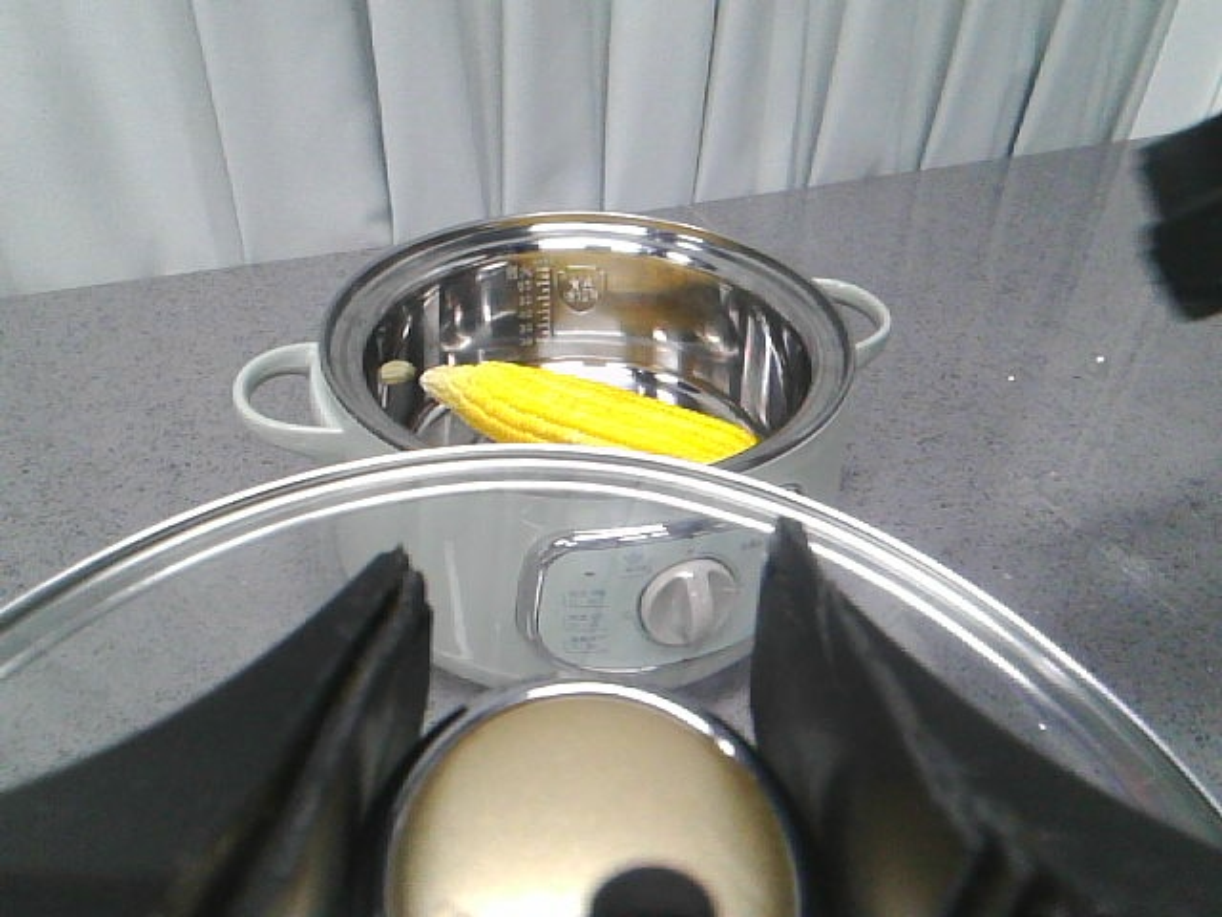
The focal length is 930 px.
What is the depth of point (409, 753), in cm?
10.1
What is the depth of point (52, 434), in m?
0.553
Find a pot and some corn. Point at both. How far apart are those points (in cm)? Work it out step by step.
Pot: pixel (663, 310), depth ≈ 51.6 cm
Corn: pixel (516, 402), depth ≈ 44.9 cm
Difference across the image ≈ 9.1 cm
Depth difference = 51.6 − 44.9 = 6.7 cm
Distance = √(difference across the image² + depth difference²) = √(9.1² + 6.7²) = 11.3 cm
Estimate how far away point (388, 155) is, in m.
0.727
